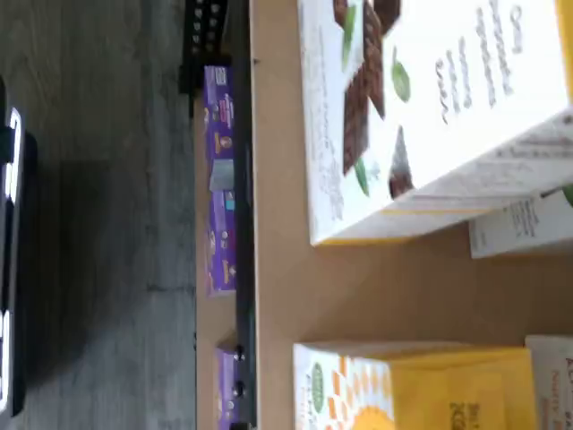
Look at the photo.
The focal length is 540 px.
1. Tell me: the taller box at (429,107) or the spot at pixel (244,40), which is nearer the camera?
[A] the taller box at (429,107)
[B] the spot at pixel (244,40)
A
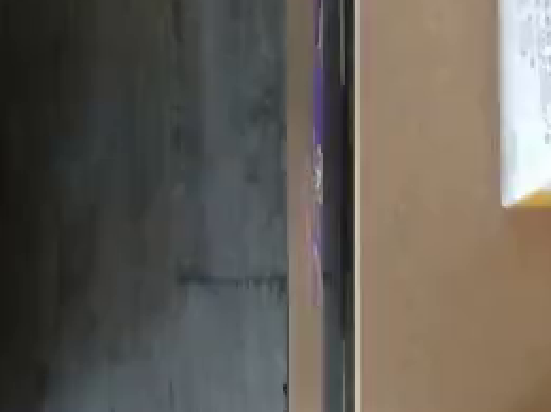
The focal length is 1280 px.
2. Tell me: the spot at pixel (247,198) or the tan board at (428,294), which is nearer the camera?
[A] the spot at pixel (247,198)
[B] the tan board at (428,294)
B
